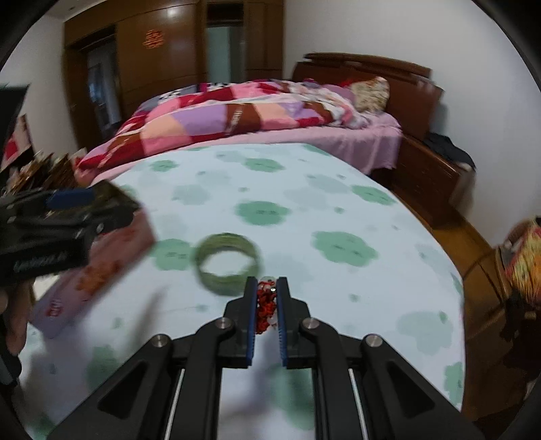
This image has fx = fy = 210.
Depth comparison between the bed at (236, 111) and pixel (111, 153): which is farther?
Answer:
the bed at (236, 111)
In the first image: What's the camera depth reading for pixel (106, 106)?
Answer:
2850 millimeters
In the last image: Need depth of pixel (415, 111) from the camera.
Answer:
1011 millimeters
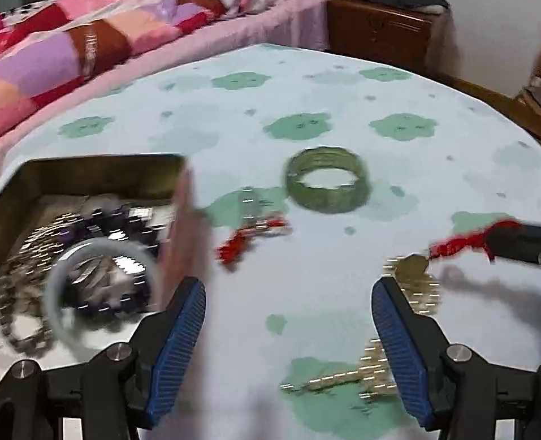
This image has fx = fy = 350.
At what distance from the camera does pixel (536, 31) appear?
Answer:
1157 millimeters
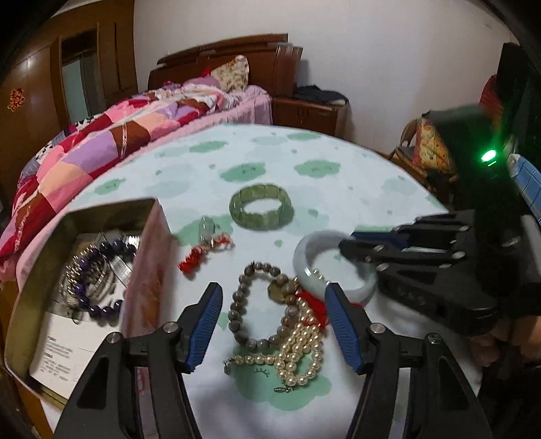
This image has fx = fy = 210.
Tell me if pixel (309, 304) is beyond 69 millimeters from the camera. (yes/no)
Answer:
yes
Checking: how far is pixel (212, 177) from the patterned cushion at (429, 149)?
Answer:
1055 millimeters
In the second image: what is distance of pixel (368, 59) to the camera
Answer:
1476 millimeters
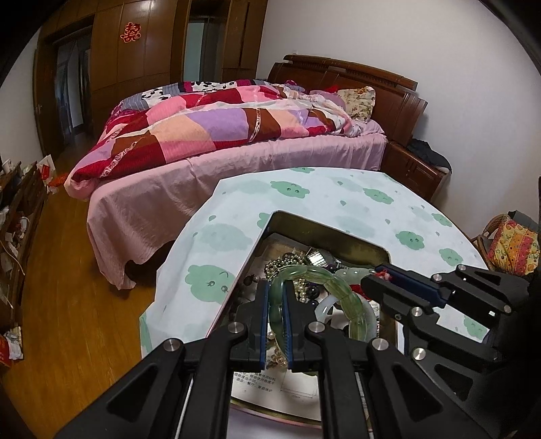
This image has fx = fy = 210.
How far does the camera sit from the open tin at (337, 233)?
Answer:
229 millimeters
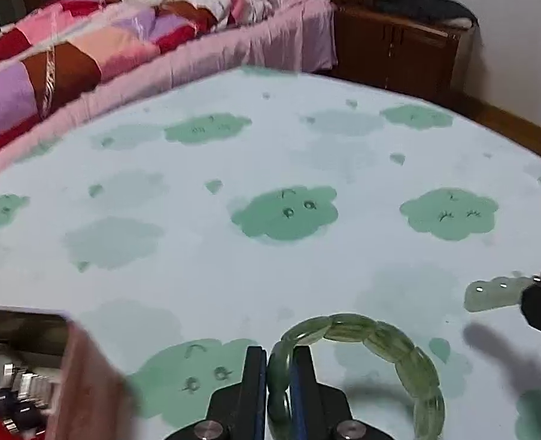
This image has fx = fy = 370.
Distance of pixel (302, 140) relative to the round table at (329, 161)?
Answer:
32 millimeters
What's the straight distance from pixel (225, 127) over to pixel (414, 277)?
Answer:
190 millimeters
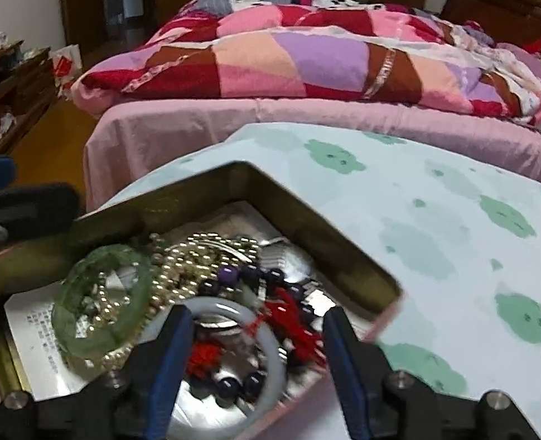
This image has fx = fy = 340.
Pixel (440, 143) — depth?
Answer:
843 millimeters
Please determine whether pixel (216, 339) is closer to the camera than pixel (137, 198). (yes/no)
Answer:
yes
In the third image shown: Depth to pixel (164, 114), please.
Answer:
869 millimeters
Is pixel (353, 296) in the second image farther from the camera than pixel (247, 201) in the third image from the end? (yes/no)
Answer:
no
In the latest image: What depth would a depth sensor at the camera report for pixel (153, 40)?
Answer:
1075 millimeters
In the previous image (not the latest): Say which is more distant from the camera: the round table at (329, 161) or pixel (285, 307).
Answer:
the round table at (329, 161)
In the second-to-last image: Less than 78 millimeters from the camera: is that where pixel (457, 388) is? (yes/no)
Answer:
no
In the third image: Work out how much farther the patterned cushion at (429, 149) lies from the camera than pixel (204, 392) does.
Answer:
658 millimeters
